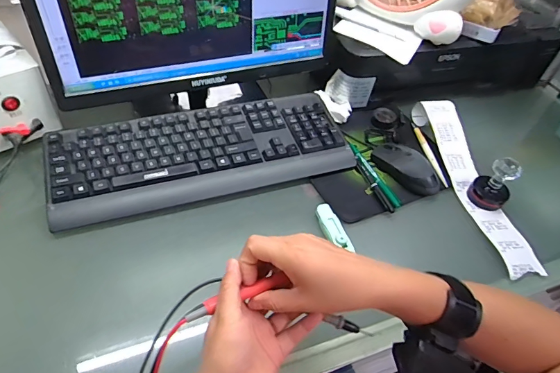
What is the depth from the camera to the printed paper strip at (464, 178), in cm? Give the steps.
Opposite edges: (427, 101), (523, 276)
Real span across the line of sight ≈ 31.0 cm
Apparent span = √((523 - 427)² + (276 - 101)²) = 200 px
Focal length ≈ 390 px
Distance from the camera = focal length × real span / apparent span = 390 × 31.0 / 200 = 60.5 cm
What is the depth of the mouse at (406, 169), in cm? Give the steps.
Opposite edges: (377, 145), (439, 191)
Real span across the line of sight ≈ 11.9 cm
Apparent span = √((439 - 377)² + (191 - 145)²) = 77 px
Distance from the camera = focal length × real span / apparent span = 390 × 11.9 / 77 = 60.3 cm
